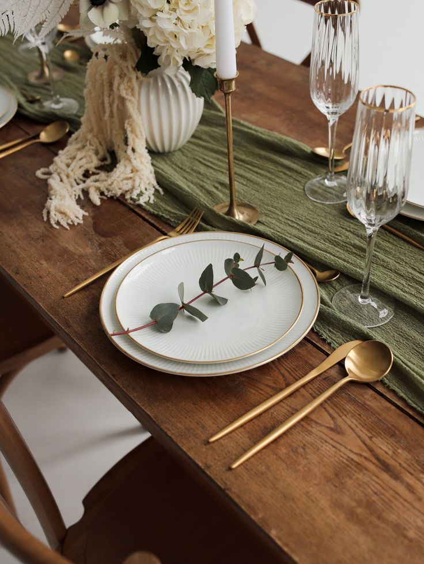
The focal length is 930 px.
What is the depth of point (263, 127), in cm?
147.3
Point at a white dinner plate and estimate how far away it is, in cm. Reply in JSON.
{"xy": [222, 366], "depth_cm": 100.7}
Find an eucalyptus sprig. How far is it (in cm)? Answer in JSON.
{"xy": [207, 287], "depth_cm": 107.2}
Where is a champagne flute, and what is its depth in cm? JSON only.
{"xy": [377, 186], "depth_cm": 97.7}
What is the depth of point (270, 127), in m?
1.47
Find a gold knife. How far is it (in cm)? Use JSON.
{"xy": [288, 390], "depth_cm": 99.4}
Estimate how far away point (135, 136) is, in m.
1.36
